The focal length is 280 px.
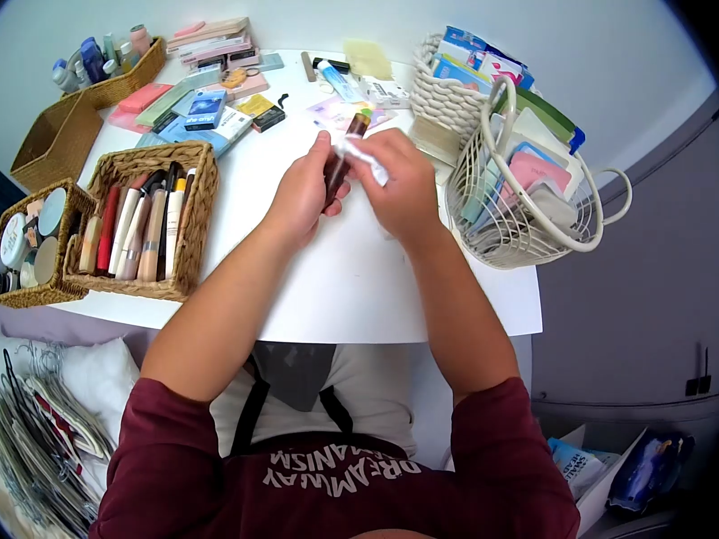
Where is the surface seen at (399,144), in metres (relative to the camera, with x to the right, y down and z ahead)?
(0.040, -0.118, 0.244)

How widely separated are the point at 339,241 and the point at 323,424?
0.310 m

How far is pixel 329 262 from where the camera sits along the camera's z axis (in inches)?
13.40

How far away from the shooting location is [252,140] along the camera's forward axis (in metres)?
0.369

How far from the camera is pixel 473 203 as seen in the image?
0.336m

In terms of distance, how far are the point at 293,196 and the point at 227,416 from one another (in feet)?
1.288

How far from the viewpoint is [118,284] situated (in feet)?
0.690

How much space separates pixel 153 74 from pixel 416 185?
1.939 feet

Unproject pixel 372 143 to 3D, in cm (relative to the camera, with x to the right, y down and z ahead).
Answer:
(1.4, -11.8, 24.2)

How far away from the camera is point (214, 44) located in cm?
33.0

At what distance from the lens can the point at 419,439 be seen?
0.618 m

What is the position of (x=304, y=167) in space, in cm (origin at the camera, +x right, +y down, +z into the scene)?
(-5.0, -9.4, 23.8)

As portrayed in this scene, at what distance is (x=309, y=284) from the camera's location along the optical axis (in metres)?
0.334

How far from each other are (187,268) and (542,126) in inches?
18.76

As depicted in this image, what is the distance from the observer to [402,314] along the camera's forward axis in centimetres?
34.9

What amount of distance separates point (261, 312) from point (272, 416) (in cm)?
26.8

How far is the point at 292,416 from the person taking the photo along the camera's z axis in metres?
0.431

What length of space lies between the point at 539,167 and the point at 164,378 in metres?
0.503
